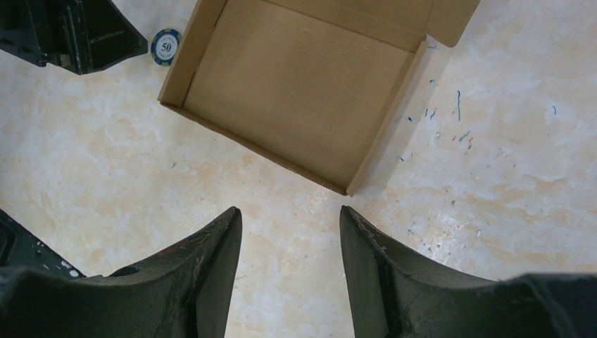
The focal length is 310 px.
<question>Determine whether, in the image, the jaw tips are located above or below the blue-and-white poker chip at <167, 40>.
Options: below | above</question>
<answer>below</answer>
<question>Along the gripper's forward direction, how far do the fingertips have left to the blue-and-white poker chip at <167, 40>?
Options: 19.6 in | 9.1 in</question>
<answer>9.1 in</answer>
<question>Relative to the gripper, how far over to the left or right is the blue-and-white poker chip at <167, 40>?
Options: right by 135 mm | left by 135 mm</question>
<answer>left by 135 mm</answer>
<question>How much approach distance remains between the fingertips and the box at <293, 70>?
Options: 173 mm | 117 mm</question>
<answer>173 mm</answer>
